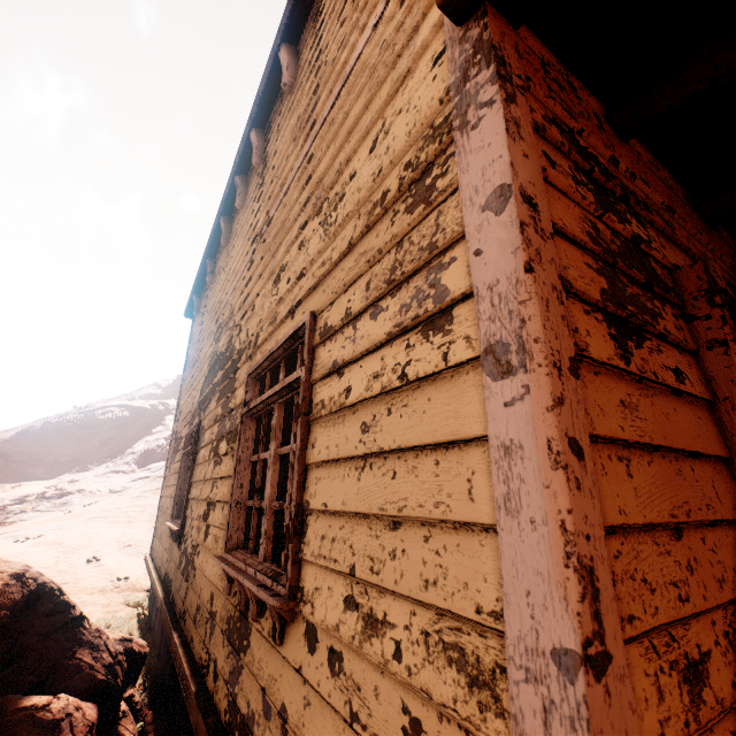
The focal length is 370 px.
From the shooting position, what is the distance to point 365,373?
1542 millimetres

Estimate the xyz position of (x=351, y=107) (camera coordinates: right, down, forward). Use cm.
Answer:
(-10, -163, 230)

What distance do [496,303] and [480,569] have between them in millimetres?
668

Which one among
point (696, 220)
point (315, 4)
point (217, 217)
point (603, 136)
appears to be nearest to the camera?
point (603, 136)

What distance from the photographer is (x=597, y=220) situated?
4.50 ft

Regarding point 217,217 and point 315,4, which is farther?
point 217,217

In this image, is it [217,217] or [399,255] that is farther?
[217,217]

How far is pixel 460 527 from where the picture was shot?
969 millimetres

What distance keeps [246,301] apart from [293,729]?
3571mm

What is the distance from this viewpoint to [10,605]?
9.57 feet

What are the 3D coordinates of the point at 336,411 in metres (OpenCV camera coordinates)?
(-0.15, 0.20, 1.69)

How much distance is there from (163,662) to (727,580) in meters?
6.42

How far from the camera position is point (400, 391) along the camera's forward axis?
1311 mm

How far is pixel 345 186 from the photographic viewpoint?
84.9 inches

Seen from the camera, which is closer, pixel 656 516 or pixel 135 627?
pixel 656 516

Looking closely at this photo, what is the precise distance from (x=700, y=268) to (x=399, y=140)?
1.41 meters

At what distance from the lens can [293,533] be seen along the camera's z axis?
69.2 inches

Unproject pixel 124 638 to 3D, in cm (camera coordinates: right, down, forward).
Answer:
(-270, 301, 409)

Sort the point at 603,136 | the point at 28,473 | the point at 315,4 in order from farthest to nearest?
the point at 28,473, the point at 315,4, the point at 603,136

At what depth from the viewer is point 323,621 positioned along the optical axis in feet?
4.73

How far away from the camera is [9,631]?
2814 mm

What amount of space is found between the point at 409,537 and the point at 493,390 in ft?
1.78

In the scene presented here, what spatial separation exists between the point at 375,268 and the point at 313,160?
1708 millimetres
